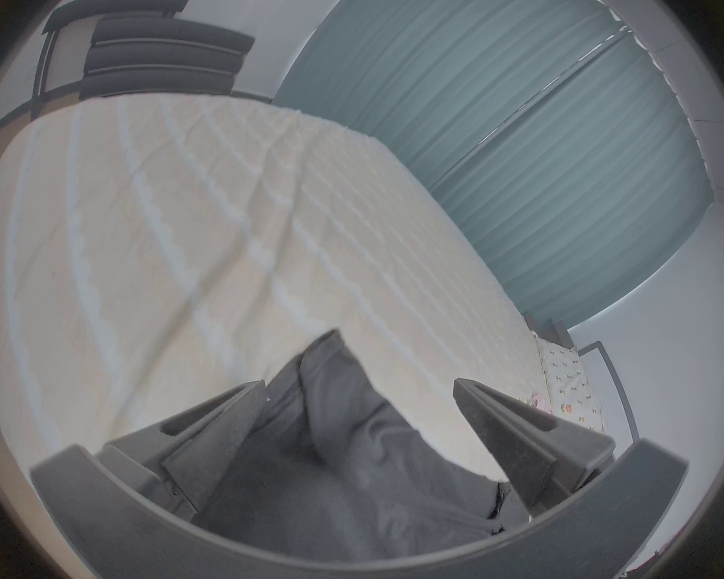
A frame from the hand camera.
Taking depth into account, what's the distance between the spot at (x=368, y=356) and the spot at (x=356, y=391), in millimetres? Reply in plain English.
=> Straight-line distance, the spot at (x=368, y=356) to the spot at (x=356, y=391): 59 mm.
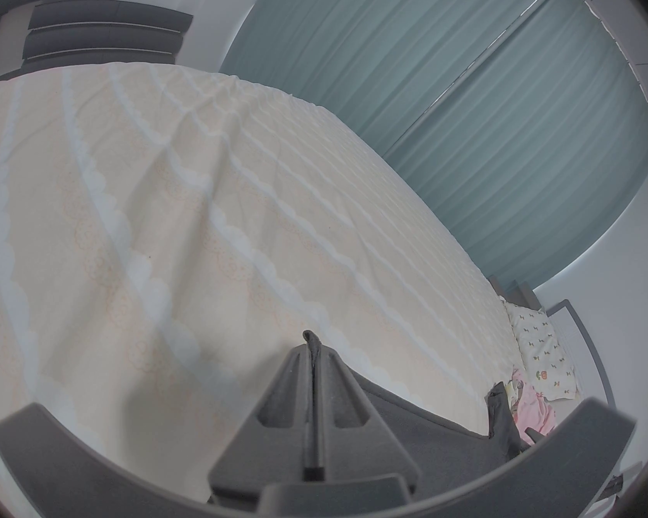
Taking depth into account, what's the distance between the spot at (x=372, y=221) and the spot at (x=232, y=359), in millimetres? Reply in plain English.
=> Straight-line distance, the spot at (x=372, y=221) to the spot at (x=232, y=359): 303 mm.
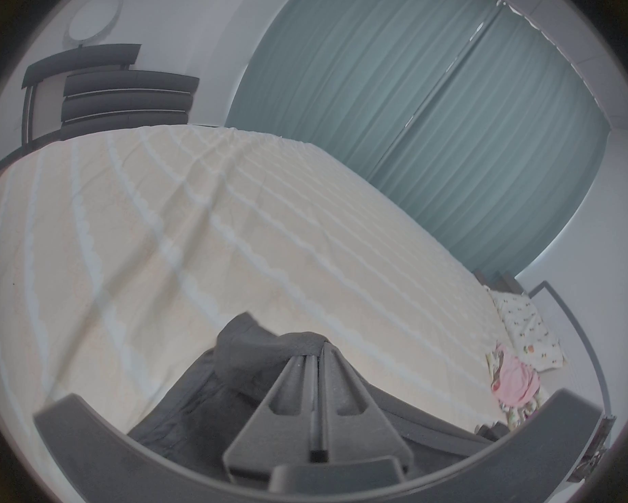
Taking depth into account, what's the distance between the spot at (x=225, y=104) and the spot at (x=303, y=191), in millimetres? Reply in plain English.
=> Straight-line distance, the spot at (x=225, y=104) to the spot at (x=303, y=191): 2085 mm.
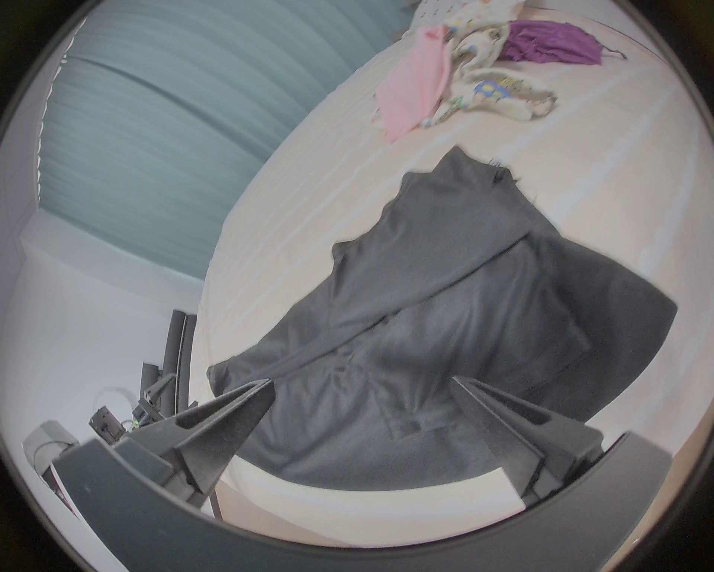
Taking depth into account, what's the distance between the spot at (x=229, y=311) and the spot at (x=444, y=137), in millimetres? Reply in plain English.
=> Straight-line distance, the spot at (x=229, y=311) to the spot at (x=444, y=137): 574 mm.
